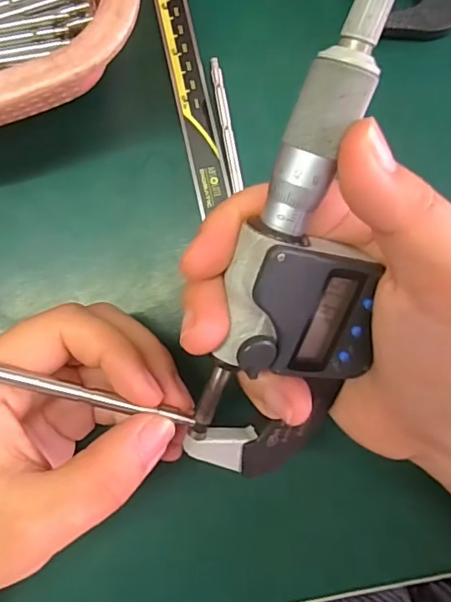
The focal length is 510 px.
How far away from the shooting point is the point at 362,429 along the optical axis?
0.628ft

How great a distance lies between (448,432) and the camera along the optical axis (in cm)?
16.7

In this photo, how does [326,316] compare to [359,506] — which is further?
[359,506]

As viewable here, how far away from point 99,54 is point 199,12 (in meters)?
0.10

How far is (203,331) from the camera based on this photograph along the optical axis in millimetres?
155

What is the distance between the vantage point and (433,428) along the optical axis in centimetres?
16.8

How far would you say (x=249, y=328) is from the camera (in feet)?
0.53

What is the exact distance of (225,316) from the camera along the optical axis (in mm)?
158

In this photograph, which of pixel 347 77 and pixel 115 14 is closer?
pixel 347 77

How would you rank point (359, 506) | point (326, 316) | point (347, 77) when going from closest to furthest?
point (347, 77) → point (326, 316) → point (359, 506)

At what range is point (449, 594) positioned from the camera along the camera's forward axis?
1.430 feet

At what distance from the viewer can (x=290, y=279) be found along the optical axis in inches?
5.82

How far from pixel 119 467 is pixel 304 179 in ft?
0.34

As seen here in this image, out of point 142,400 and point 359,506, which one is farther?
point 359,506

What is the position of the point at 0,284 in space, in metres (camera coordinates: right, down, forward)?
(-0.112, -0.009, 0.242)

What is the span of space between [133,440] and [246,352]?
0.05m

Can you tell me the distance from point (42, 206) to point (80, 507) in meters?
0.15

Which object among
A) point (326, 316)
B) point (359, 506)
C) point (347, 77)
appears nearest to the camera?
point (347, 77)

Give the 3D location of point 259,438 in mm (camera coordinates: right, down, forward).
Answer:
(11, 48, 193)

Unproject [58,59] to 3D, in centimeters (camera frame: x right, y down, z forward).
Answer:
(-6.1, -8.9, 17.3)

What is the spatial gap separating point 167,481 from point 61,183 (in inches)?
6.16

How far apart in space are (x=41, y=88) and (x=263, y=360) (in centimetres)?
12.4

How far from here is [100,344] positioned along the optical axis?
17.0cm
